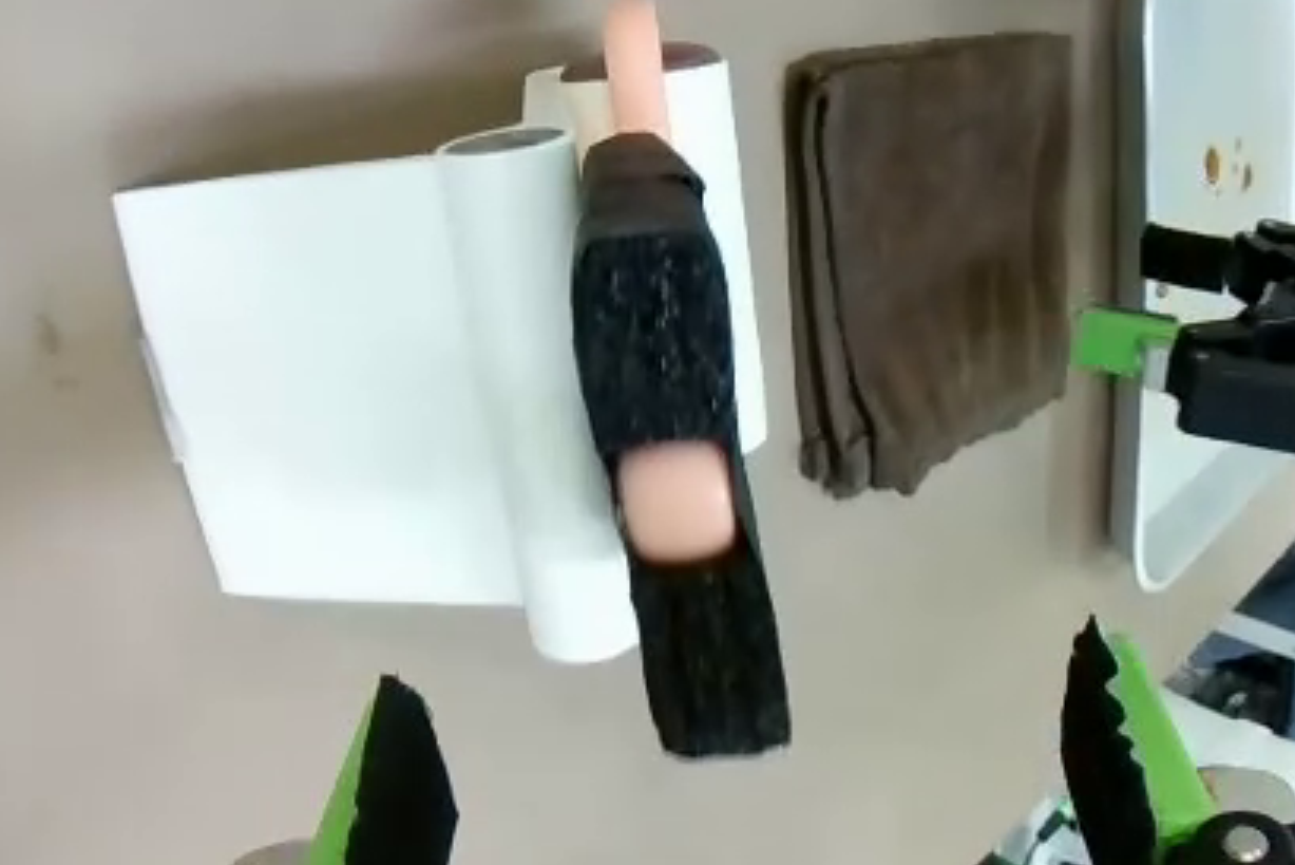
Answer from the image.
Input: will need to grip the lint roller seen at x=647, y=454, how wide is it
Report lengths in cm.
Output: 2.0
Input: Camera distance of the lint roller seen at x=647, y=454? Report lengths in cm.
Output: 15.2
